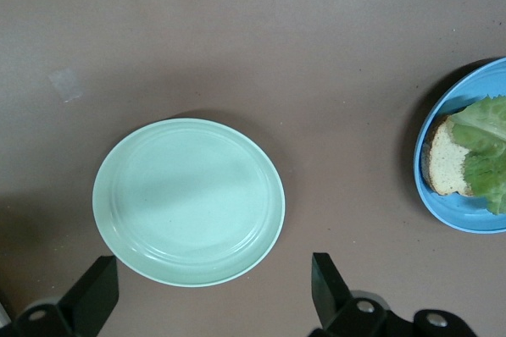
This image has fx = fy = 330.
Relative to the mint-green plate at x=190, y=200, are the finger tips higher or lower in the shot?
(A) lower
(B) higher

A

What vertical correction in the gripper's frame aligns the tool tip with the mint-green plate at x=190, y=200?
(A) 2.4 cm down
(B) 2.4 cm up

A

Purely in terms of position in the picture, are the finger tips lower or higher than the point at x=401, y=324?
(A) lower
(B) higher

B

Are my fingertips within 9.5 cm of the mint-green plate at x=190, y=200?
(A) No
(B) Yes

A

